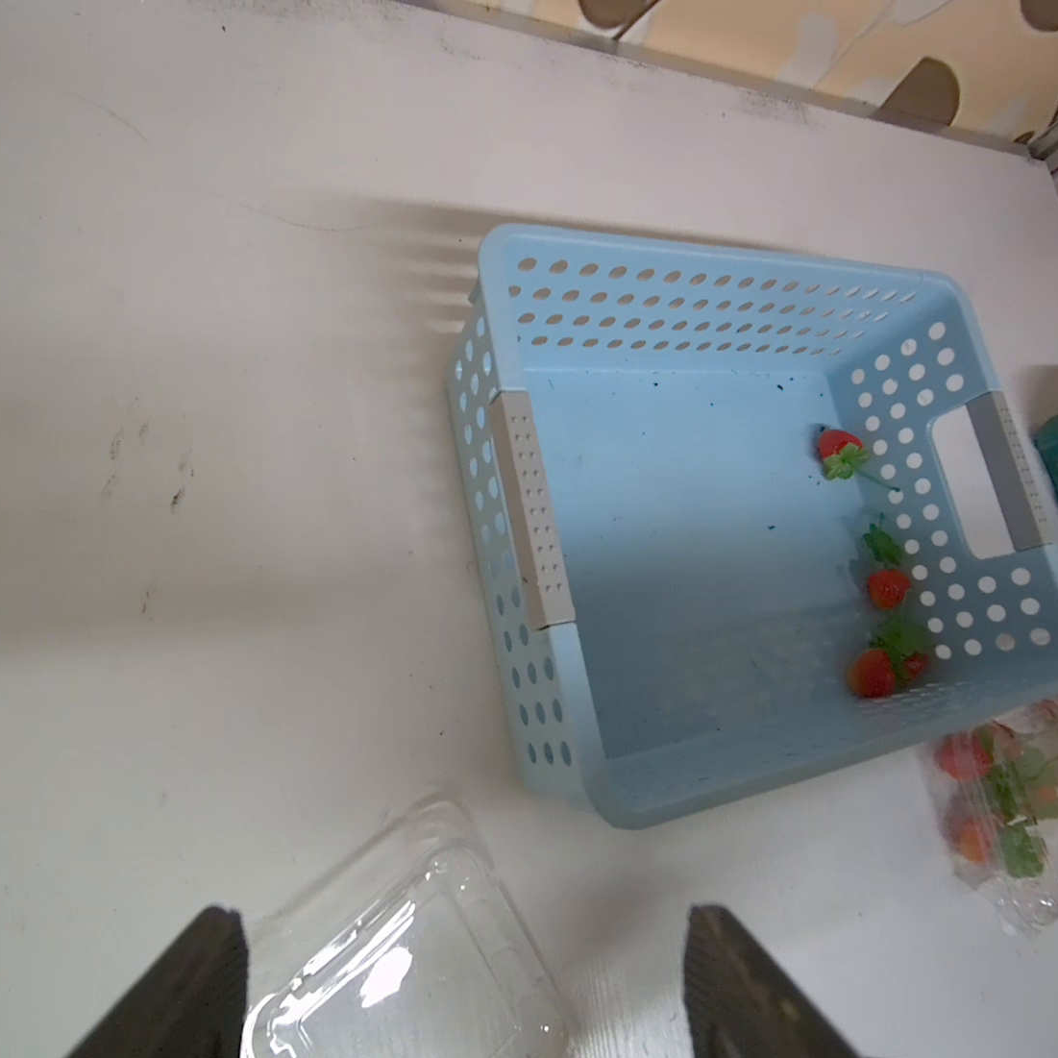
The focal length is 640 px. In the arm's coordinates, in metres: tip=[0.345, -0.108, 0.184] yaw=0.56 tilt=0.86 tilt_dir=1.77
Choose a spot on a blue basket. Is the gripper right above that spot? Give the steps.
Blue basket: at (695, 279)
Spot straight below the gripper: (301, 855)
Gap right in the picture ≈ 0.152 m
Gap up in the picture ≈ 0.234 m
Picture right, in the arm's axes = (cos(yaw), sin(yaw)) = (cos(0.56), sin(0.56)) = (0.847, 0.531)
Picture up, in the arm's axes = (-sin(yaw), cos(yaw)) = (-0.531, 0.847)
Move = gap right × picture right + gap up × picture up = 0.152 × (0.847, 0.531) + 0.234 × (-0.531, 0.847) = (0.004, 0.279) m
Goal = tip + move = (0.345, -0.108) + (0.004, 0.279) = (0.349, 0.171) m
Distance to move = √(0.004² + 0.279²) = 0.279 m
Lined up (within 0.02 m)? 0.279 ≥ 0.02, so no
